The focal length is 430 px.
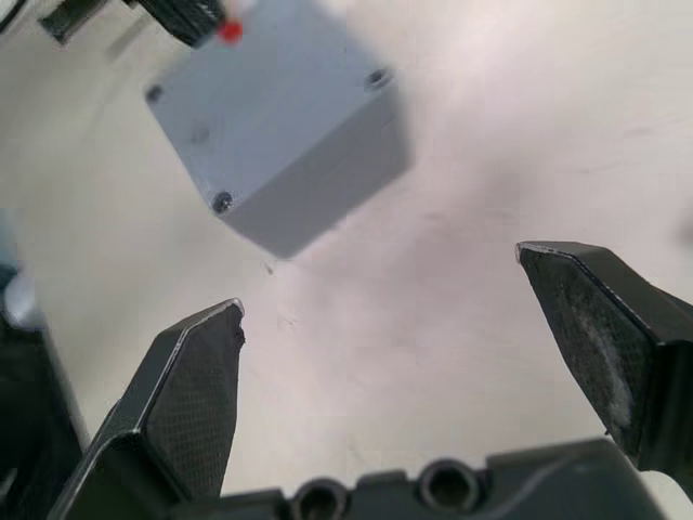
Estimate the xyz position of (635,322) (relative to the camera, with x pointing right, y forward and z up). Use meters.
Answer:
(0.044, 0.064, -0.010)

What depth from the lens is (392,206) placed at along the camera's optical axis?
0.19 m

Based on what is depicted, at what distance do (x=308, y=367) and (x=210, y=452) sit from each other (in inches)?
4.09

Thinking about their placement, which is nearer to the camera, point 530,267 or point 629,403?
point 629,403

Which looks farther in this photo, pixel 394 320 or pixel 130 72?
pixel 130 72

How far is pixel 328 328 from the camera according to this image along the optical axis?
0.18 m

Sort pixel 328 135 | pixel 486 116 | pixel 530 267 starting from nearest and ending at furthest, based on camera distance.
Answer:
pixel 530 267
pixel 328 135
pixel 486 116

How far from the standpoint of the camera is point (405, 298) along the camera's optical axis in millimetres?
178

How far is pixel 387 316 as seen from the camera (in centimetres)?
17.8

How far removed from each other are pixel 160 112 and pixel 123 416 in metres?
0.13

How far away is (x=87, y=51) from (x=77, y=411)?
20.9cm

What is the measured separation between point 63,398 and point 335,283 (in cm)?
13.8

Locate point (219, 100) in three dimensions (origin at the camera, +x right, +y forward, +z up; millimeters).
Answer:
(-48, 159, 59)

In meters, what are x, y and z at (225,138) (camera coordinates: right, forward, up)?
(-0.044, 0.153, 0.043)

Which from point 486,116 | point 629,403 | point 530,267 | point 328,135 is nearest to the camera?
point 629,403

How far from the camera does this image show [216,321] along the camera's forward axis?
90 mm

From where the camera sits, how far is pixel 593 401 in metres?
0.08

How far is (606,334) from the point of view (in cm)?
7.0

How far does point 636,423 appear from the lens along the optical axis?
2.60 inches

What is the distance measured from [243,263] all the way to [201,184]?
0.175 ft

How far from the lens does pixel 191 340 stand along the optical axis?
0.255ft

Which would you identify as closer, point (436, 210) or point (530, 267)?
point (530, 267)

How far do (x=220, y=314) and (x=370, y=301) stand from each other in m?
0.10
